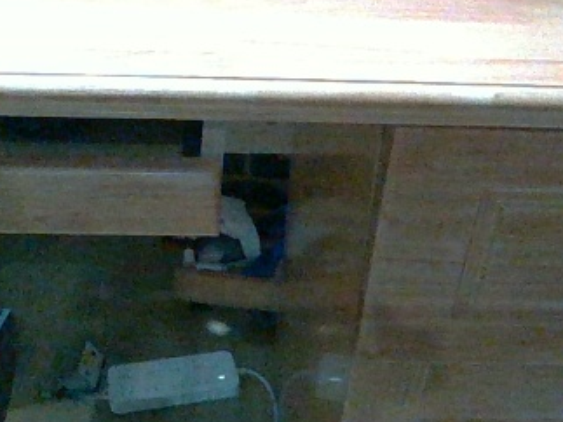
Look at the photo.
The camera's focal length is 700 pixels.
[request] Range to the spot at pixel [398, 400]?
[reply] Looking through the camera, the spot at pixel [398, 400] is about 52.6 cm away.
[request] For this image, determine the depth of the spot at pixel [51, 178].
[reply] Looking through the camera, the spot at pixel [51, 178] is about 36.2 cm away.
[request] What distance separates the spot at pixel [490, 173] from the camera?
[reply] The spot at pixel [490, 173] lies at roughly 41.5 cm from the camera.
